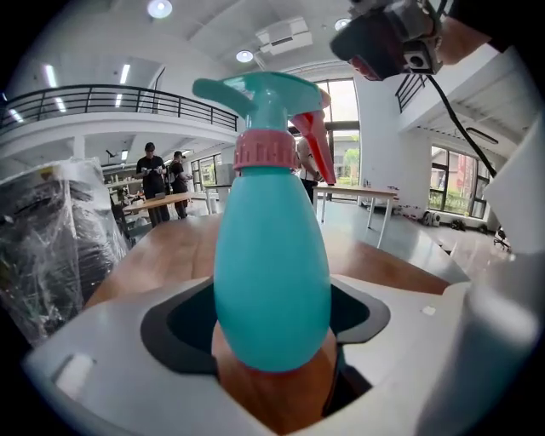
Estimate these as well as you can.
Question: Can the camera see the bottle right now?
Answer: Yes

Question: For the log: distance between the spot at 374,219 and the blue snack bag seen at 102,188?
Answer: Blue snack bag not found

Question: Compare the depth of the spot at 198,255 and the pink collar; which is closer to the camera?
Answer: The pink collar

Question: Given the spot at 218,149 and the spot at 381,180, return the one farther from the camera.
Answer: The spot at 218,149

Question: How far is the spot at 278,318 from where the picture was taken?
Answer: About 6.4 cm

